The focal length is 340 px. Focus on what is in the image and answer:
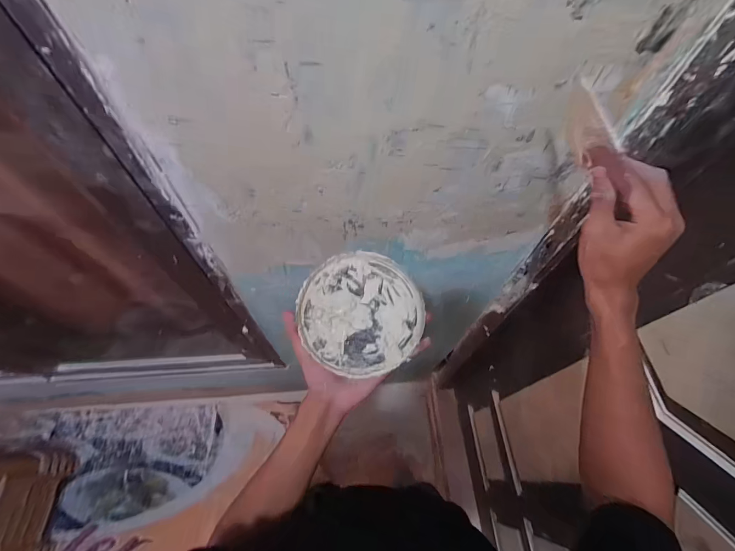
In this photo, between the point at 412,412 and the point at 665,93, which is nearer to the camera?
the point at 665,93

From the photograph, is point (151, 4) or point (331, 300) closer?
point (151, 4)

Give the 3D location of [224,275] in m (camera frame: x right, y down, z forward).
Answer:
(-0.270, 0.001, 0.643)

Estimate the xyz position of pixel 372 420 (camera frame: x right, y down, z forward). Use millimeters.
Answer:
(19, 602, 1426)

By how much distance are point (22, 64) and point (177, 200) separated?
0.613ft

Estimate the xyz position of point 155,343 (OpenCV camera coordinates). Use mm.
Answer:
(-985, 315, 1590)

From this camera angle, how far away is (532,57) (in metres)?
0.33

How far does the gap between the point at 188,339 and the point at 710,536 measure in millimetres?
1783

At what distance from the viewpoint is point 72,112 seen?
0.36 metres

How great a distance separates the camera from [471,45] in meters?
0.32

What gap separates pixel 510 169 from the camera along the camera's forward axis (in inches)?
18.02

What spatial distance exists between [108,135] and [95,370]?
3.412ft

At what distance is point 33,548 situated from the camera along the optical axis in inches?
42.91

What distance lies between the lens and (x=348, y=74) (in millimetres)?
335

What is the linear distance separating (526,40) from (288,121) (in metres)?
0.25

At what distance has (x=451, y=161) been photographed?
439 millimetres

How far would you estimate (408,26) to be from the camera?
11.93 inches

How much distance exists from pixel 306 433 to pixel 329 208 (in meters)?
0.30

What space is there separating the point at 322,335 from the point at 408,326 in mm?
105

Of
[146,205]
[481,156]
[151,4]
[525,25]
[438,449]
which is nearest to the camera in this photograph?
[151,4]

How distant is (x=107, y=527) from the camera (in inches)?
46.84

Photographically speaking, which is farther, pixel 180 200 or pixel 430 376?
pixel 430 376

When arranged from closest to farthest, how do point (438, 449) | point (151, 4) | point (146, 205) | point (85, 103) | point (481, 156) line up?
point (151, 4)
point (85, 103)
point (481, 156)
point (146, 205)
point (438, 449)
